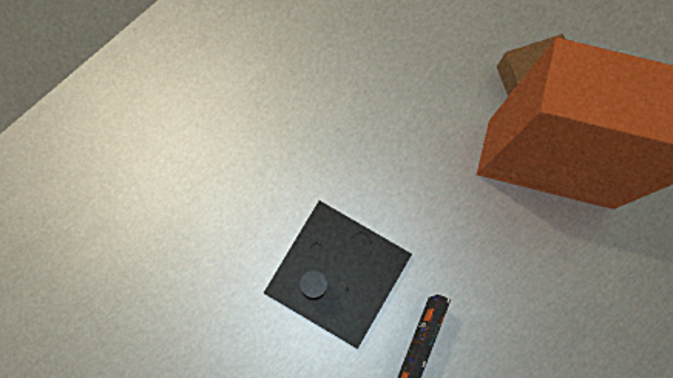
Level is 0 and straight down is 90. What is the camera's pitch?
77 deg.
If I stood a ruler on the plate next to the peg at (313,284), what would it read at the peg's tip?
4.8 cm.
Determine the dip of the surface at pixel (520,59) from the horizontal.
1 deg.
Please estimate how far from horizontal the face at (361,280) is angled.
0 deg.
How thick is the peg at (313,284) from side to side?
2.4 cm.
